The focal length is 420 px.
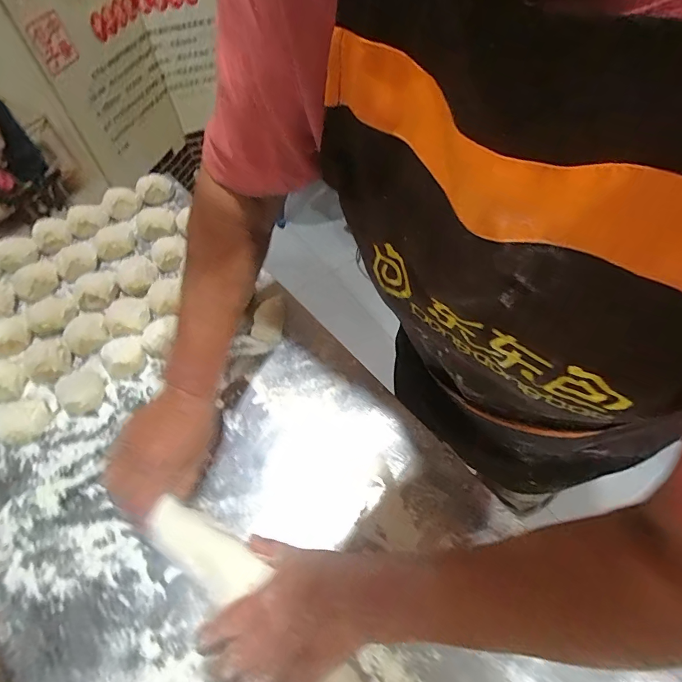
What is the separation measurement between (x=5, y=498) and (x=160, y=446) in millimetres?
190

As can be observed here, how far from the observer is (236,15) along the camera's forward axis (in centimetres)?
22.9

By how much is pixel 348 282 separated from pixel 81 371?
1262 millimetres

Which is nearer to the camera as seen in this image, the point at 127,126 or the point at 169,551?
the point at 169,551

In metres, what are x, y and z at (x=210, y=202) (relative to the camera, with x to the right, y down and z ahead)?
(-0.113, -0.120, 0.359)

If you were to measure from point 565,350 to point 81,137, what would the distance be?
1.254 metres

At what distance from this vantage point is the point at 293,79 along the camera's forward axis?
0.770 feet

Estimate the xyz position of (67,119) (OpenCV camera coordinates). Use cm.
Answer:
(-65.3, -52.8, 99.4)

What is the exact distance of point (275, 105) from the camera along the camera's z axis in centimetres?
25.9

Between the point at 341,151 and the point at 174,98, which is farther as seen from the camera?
the point at 174,98

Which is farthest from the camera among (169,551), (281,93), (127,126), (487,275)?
(127,126)

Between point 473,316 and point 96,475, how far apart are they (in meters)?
0.423

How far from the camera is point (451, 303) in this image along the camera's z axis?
0.827 feet

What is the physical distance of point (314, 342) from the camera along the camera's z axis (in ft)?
1.714

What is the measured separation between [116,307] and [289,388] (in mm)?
242

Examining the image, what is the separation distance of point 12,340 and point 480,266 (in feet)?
1.818

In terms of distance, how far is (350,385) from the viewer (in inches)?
19.60

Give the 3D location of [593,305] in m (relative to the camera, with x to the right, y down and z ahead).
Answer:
(0.116, -0.016, 0.192)

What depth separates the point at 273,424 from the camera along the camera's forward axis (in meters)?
0.473

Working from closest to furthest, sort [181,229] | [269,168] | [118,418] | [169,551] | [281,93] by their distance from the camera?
1. [281,93]
2. [269,168]
3. [169,551]
4. [118,418]
5. [181,229]

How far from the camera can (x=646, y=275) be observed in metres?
0.164

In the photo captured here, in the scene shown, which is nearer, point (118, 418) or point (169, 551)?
point (169, 551)

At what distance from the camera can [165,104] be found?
50.24 inches
